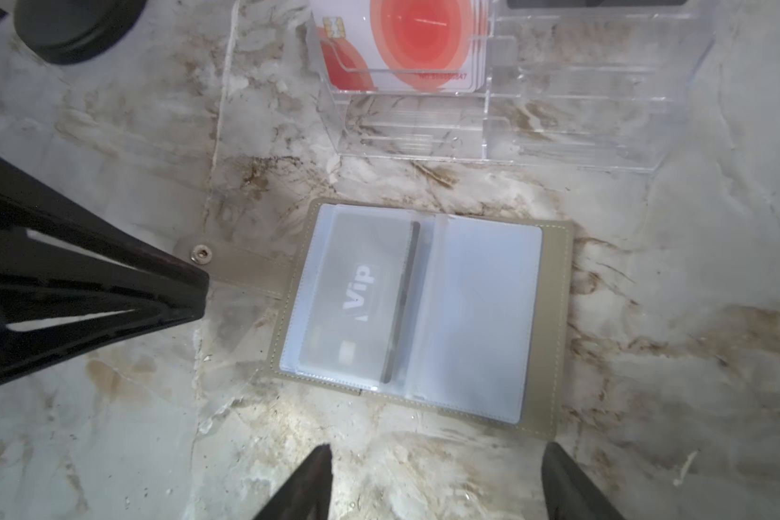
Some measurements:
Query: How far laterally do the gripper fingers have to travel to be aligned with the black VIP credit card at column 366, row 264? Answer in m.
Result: 0.04 m left
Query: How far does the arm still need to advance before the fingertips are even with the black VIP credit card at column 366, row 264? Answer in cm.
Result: 11 cm
